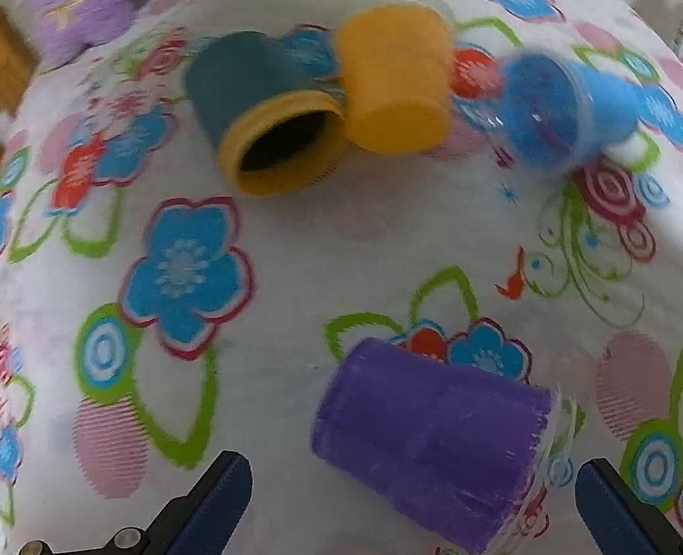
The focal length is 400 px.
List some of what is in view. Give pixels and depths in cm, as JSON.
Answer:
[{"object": "dark green cup", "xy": [260, 113], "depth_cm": 17.1}, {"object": "orange cup", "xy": [398, 74], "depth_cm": 17.9}, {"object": "flowered tablecloth", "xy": [279, 280], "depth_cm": 20.2}, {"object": "purple cup", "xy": [433, 447], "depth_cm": 11.0}, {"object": "blue cup", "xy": [562, 110], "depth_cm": 20.3}]

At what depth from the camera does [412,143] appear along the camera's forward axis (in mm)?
211

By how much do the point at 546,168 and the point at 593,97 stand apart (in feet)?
0.206

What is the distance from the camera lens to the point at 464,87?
0.794 ft

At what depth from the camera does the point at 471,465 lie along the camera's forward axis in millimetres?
104

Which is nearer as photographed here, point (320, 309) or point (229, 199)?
point (320, 309)

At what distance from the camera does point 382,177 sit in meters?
0.218

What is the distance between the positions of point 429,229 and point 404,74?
0.274 ft

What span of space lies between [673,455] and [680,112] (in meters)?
0.294

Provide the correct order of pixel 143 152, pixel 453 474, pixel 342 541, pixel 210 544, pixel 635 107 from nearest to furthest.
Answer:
pixel 210 544 → pixel 453 474 → pixel 342 541 → pixel 635 107 → pixel 143 152

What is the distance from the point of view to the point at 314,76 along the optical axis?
256 millimetres

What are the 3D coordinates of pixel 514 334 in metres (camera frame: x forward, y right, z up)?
(0.180, 0.085, -0.027)

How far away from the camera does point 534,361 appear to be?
0.571ft

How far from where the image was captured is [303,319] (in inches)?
7.60

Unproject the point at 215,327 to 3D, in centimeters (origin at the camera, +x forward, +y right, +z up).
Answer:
(19.6, -6.5, -2.4)

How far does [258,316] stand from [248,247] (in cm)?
3.9

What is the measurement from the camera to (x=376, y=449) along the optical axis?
11.9 centimetres

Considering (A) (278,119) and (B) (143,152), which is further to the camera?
(B) (143,152)
